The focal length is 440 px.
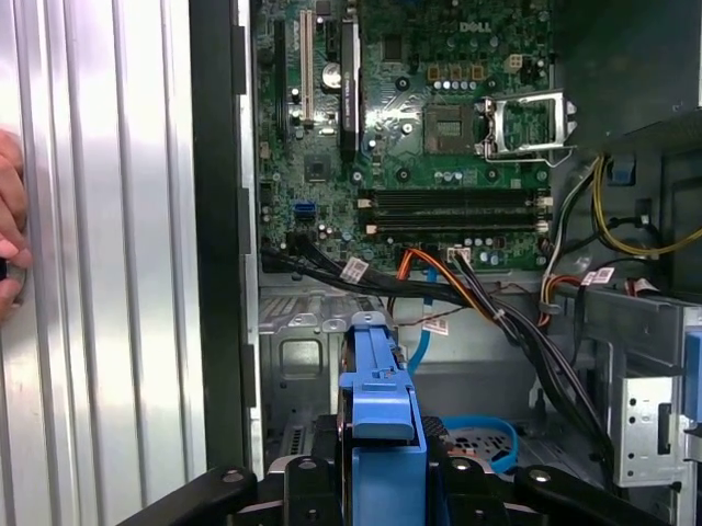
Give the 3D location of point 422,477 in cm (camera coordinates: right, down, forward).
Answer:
(2.2, 6.1, 12.7)

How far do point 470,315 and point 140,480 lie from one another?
333 mm

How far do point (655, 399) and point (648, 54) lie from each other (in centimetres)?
20.4

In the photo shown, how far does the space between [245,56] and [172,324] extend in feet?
0.831

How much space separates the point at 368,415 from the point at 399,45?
0.323 m

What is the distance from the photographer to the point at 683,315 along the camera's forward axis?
232 millimetres

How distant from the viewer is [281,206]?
360 mm

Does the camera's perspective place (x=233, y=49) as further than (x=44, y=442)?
No

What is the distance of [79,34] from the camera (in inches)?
14.33

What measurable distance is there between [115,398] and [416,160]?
0.335 meters

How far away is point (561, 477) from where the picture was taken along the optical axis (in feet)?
0.368

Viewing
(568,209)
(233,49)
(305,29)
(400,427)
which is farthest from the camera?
(568,209)

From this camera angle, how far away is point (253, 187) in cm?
21.3

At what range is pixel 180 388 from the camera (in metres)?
0.385

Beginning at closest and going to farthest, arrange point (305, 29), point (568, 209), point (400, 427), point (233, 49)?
point (400, 427), point (233, 49), point (305, 29), point (568, 209)

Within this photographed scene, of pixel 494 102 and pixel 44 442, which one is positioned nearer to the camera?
pixel 494 102

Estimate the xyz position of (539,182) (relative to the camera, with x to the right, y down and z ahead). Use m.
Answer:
(0.162, -0.074, 0.368)

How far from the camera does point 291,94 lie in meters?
0.351

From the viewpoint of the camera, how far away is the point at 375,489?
12.7 centimetres

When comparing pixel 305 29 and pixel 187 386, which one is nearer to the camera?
pixel 305 29

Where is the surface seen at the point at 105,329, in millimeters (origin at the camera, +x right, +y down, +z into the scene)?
(-214, 53, 379)

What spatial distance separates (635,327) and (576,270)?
0.119m

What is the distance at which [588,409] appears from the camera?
0.909 feet
